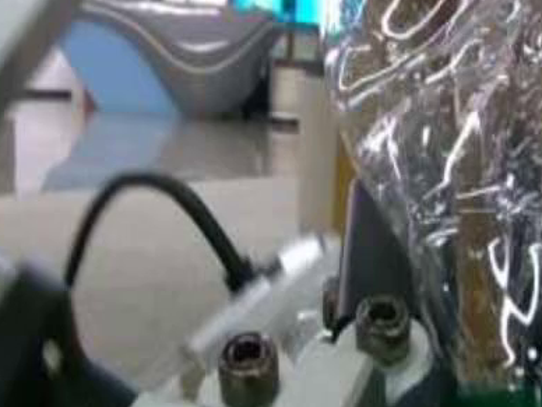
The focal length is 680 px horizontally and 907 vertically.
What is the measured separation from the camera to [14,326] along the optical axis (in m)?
0.157

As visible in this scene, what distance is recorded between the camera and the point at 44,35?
0.161 meters

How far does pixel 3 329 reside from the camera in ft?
0.512

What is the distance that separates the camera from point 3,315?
157 millimetres

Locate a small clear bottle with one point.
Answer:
[449, 86]

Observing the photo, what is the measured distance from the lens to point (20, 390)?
156 millimetres
